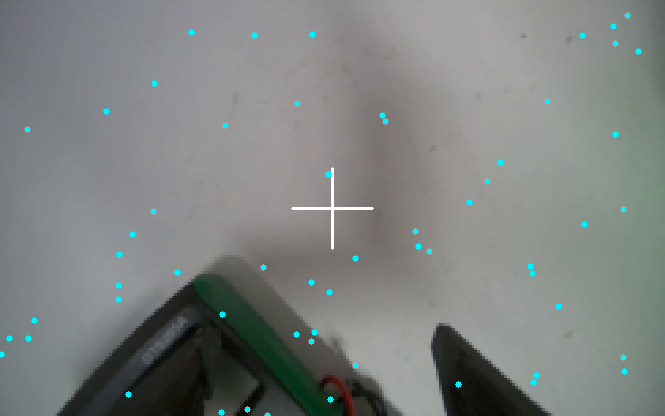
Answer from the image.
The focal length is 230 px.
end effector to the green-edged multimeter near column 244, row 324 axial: 0.3 in
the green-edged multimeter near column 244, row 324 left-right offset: 1.5 in left
